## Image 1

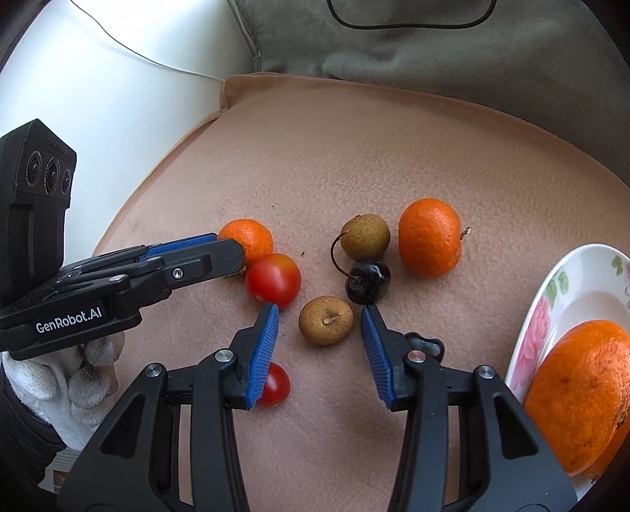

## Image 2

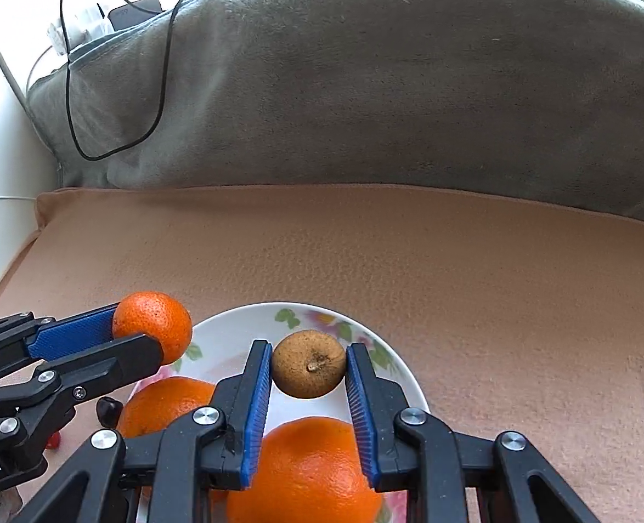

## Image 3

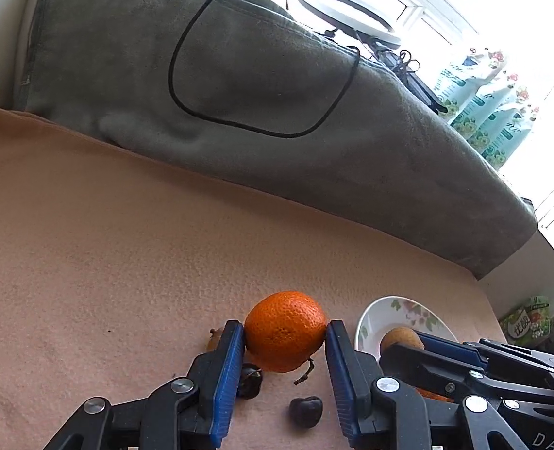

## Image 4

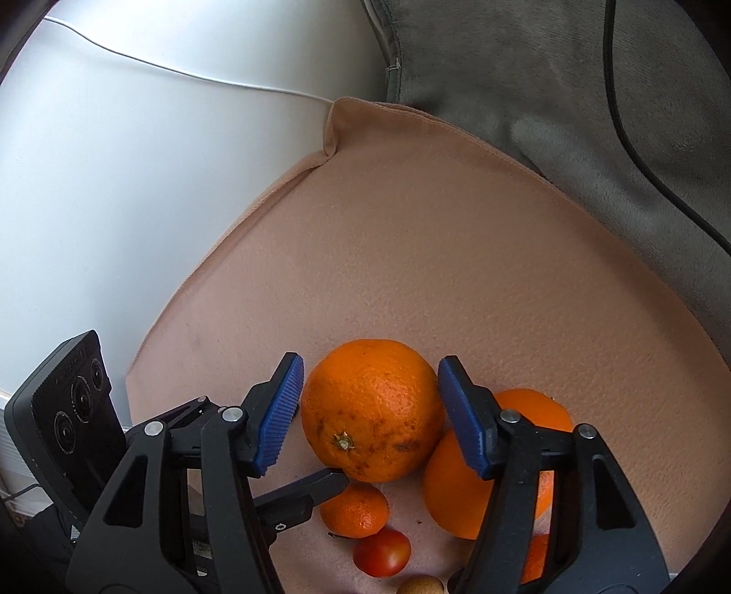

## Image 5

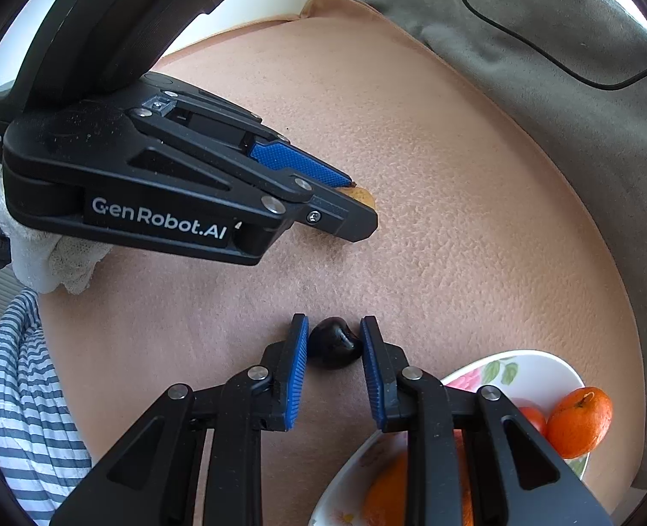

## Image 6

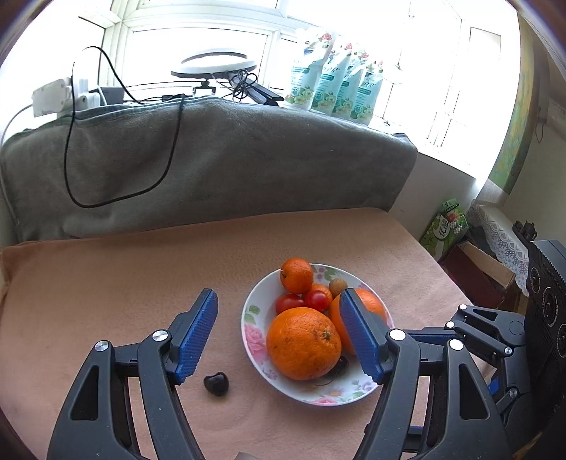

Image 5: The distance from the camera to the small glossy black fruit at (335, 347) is eleven centimetres.
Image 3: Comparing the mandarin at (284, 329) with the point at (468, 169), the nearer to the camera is the mandarin at (284, 329).
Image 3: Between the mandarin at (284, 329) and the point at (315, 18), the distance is fifty-six centimetres.
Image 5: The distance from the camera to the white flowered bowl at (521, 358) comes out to nine centimetres.
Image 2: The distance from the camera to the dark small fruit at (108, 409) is nineteen centimetres.
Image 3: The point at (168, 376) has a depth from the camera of sixteen centimetres.
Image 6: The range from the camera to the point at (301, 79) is forty centimetres.
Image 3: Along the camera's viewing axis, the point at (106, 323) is seventeen centimetres out.
